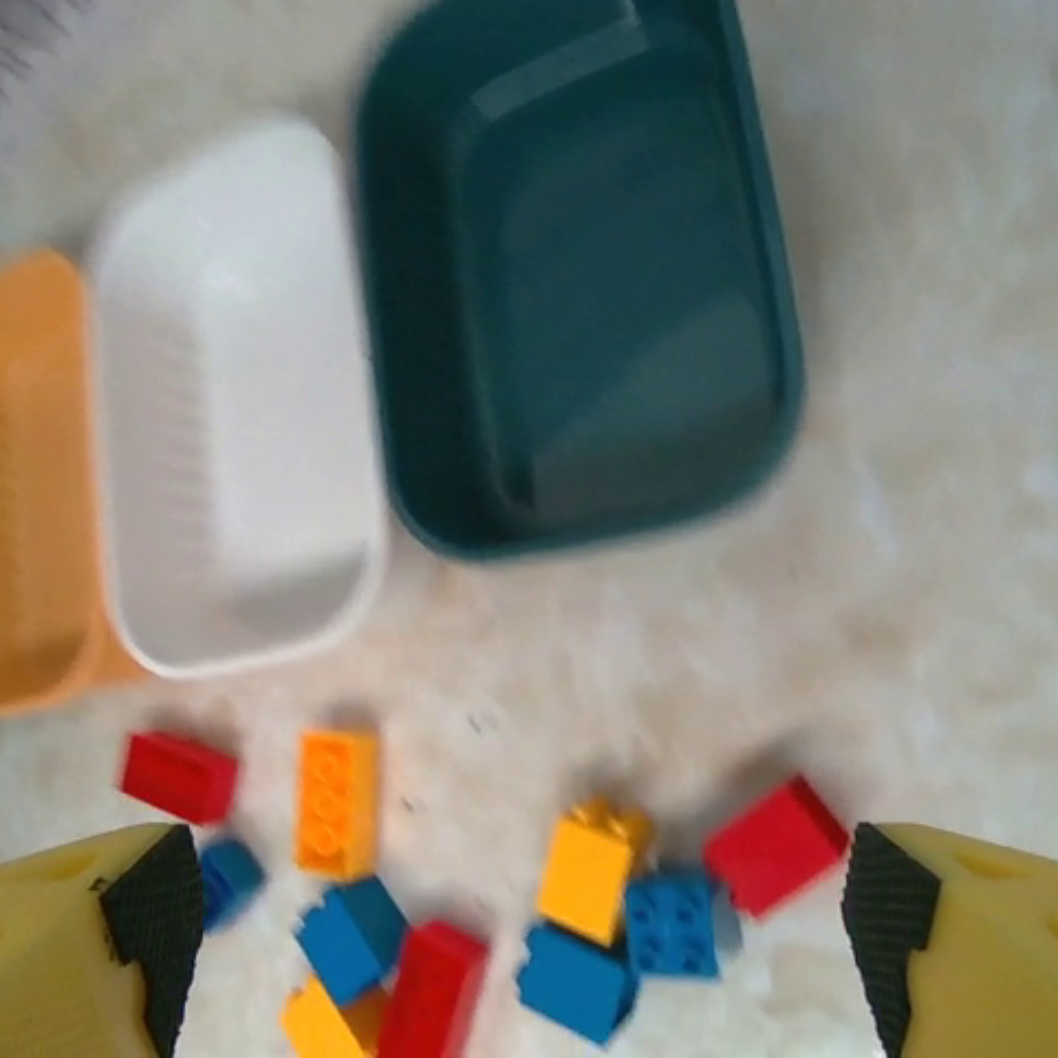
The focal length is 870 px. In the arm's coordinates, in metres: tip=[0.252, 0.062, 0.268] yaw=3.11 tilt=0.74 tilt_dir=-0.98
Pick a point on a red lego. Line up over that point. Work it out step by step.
Red lego: pixel (787, 838)
Spot straight below the gripper: (848, 711)
Gap right in the image ≈ -0.018 m
Gap up in the image ≈ -0.042 m
Image right, in the arm's axes = (cos(yaw), sin(yaw)) = (cos(3.11), sin(3.11)) = (-1.000, 0.032)
Image up, in the arm's axes = (-sin(yaw), cos(yaw)) = (-0.032, -1.000)
Move = gap right · image right + gap up · image up = -0.018 · (-1.000, 0.032) + (-0.042) · (-0.032, -1.000) = (0.019, 0.041) m
Target = tip + move = (0.252, 0.062) + (0.019, 0.041) = (0.271, 0.103) m
Distance to move = √(0.019² + 0.041²) = 0.045 m
Lined up before the move (within 0.02 m)? 0.045 ≥ 0.02, so no
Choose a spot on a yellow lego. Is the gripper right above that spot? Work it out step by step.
Yellow lego: pixel (600, 843)
Spot straight below the gripper: (848, 711)
Gap right in the image ≈ -0.085 m
Gap up in the image ≈ -0.050 m
Image right, in the arm's axes = (cos(yaw), sin(yaw)) = (cos(3.11), sin(3.11)) = (-1.000, 0.032)
Image up, in the arm's axes = (-sin(yaw), cos(yaw)) = (-0.032, -1.000)
Move = gap right · image right + gap up · image up = -0.085 · (-1.000, 0.032) + (-0.050) · (-0.032, -1.000) = (0.087, 0.047) m
Target = tip + move = (0.252, 0.062) + (0.087, 0.047) = (0.339, 0.109) m
Distance to move = √(0.087² + 0.047²) = 0.099 m
Lined up (within 0.02 m)? 0.099 ≥ 0.02, so no
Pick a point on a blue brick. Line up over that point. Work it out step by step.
Blue brick: pixel (351, 935)
Spot straight below the gripper: (848, 711)
Gap right in the image ≈ -0.202 m
Gap up in the image ≈ -0.099 m
Image right, in the arm's axes = (cos(yaw), sin(yaw)) = (cos(3.11), sin(3.11)) = (-1.000, 0.032)
Image up, in the arm's axes = (-sin(yaw), cos(yaw)) = (-0.032, -1.000)
Move = gap right · image right + gap up · image up = -0.202 · (-1.000, 0.032) + (-0.099) · (-0.032, -1.000) = (0.205, 0.093) m
Target = tip + move = (0.252, 0.062) + (0.205, 0.093) = (0.457, 0.155) m
Distance to move = √(0.205² + 0.093²) = 0.225 m
Lined up before the move (within 0.02 m)? 0.225 ≥ 0.02, so no
